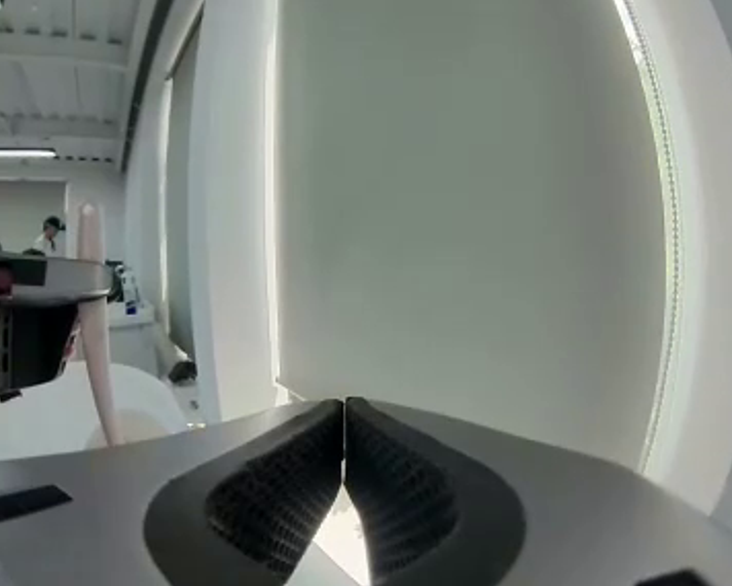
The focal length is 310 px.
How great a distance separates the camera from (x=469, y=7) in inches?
13.04

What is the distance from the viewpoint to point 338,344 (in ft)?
2.16

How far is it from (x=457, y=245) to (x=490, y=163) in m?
0.12

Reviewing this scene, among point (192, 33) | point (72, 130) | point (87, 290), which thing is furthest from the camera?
point (72, 130)

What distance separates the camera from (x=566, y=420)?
0.35 meters

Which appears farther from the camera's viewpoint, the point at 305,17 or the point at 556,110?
the point at 305,17

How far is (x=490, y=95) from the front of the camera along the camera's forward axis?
1.150 ft

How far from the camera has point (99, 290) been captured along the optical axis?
0.19 meters

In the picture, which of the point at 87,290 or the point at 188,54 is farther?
the point at 188,54

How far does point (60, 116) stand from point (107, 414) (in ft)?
14.15

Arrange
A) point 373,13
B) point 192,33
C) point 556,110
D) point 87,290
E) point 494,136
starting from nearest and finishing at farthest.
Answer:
point 87,290
point 556,110
point 494,136
point 373,13
point 192,33

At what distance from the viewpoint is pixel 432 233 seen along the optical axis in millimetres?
457

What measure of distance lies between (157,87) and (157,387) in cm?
220.3

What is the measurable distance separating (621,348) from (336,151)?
56.3cm

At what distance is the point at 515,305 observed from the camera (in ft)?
1.26

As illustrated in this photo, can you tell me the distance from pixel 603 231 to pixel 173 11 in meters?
2.31

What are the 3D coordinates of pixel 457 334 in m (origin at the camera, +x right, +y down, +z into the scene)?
(0.133, 0.061, 0.454)

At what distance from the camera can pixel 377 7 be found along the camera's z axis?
17.37 inches

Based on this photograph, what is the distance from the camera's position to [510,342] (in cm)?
39.6

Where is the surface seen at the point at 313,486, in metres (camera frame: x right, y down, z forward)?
(-0.016, 0.063, 0.094)

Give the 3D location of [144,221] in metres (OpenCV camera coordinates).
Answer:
(-1.773, -0.533, 2.104)

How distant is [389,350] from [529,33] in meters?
0.53

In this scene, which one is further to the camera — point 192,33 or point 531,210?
point 192,33
